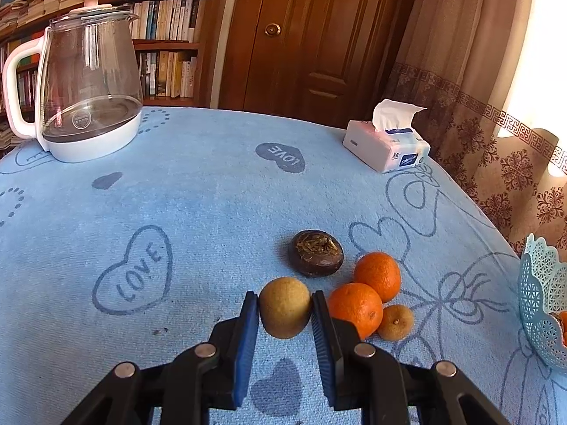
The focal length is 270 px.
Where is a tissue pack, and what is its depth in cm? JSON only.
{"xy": [393, 149], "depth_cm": 34.5}
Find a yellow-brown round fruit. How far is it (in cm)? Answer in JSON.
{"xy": [283, 299], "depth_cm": 11.0}
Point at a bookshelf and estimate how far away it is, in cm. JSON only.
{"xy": [203, 48], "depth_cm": 89.7}
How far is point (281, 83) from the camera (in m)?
1.185
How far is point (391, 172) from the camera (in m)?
0.378
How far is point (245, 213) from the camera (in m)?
0.241
